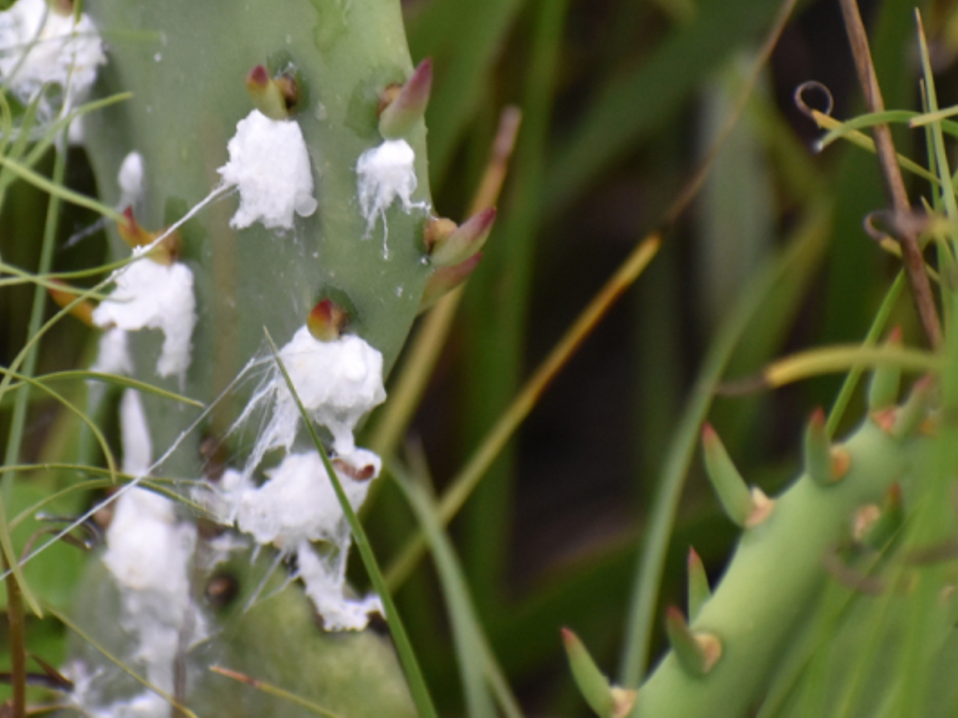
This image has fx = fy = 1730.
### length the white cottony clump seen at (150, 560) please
38mm

